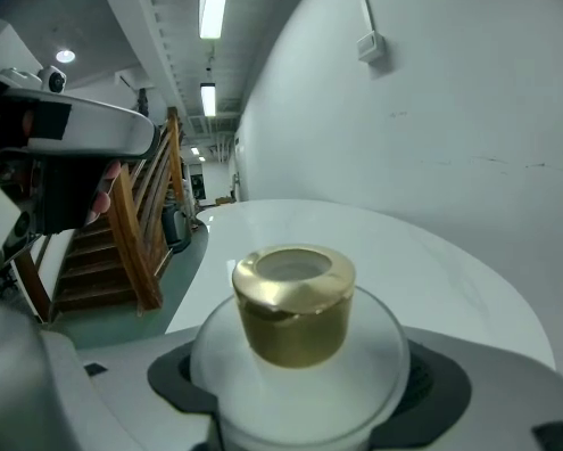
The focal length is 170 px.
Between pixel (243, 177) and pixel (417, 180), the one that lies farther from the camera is pixel (243, 177).
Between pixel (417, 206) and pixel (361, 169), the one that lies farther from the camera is pixel (361, 169).
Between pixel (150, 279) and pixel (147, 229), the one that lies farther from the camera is pixel (147, 229).
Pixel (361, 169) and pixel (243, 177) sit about three hundred seven centimetres from each other.
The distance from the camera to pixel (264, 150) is one hundred eighty-three centimetres.
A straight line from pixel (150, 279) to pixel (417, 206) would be one hundred seventy-four centimetres long.
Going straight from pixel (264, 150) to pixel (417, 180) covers one hundred seventy centimetres.
